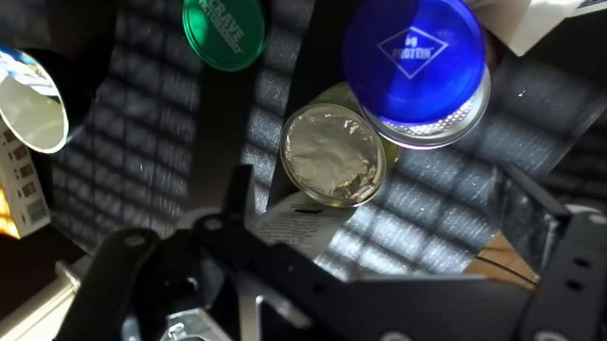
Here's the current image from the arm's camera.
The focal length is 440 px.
For the foil-topped can versus the jar, the deeper object is the foil-topped can.
In reality, the foil-topped can is 9 cm wide.
Measured from the camera, the blue lid is 21 cm away.
